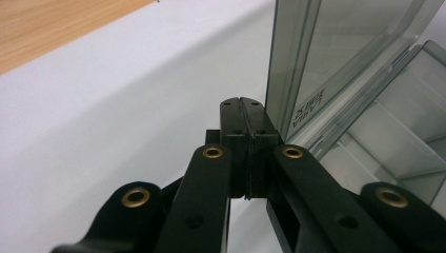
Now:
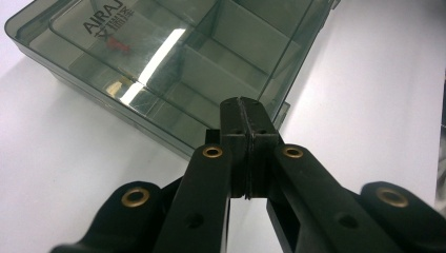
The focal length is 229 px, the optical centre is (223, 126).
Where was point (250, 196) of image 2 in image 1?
on the gripper
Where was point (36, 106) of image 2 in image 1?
[248, 227]
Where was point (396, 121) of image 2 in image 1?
out of view
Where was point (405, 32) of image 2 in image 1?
out of view
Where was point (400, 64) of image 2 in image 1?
out of view
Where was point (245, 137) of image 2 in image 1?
on the gripper
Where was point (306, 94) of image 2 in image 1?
out of view
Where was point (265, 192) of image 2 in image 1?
on the gripper
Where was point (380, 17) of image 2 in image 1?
out of view
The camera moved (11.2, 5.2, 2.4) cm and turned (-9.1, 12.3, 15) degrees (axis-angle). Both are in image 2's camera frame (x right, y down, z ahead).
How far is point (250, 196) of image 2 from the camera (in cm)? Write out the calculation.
Same point in image 1: it moves with the camera, so can't triangulate
Depth ~ 8.9 cm
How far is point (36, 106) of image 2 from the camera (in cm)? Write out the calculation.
Same point in image 1: (248, 227)
Lens distortion: small
Without the rotation = (248, 227) rotated by (9.1, -12.3, -15) degrees = (218, 183)
Parallax in x = 218 - 36 = 182 px
Pixels from centre = 218 - 223 = -5 px
Depth = (focal length * move right - pixels from centre * move ahead) / parallax = (229 * 11.2 - (-5) * 2.4) / 182 = (2564.8 - (-12)) / 182 = 2576.8 / 182 = 14.2 cm
